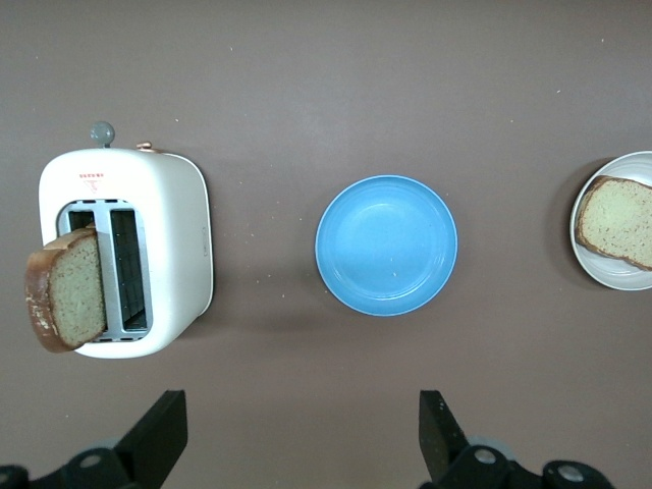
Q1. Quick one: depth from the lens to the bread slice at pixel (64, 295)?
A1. approximately 353 millimetres

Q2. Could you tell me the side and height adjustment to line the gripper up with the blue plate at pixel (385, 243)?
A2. 90 millimetres to the right, 34 millimetres up

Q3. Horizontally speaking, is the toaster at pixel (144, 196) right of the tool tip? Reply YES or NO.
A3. NO

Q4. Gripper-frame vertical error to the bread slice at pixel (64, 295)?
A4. 3 millimetres up

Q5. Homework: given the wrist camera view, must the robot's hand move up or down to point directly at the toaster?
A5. up

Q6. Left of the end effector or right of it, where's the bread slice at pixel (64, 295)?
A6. left

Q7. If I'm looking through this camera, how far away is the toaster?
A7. approximately 395 millimetres

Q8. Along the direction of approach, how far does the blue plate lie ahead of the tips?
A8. approximately 406 millimetres

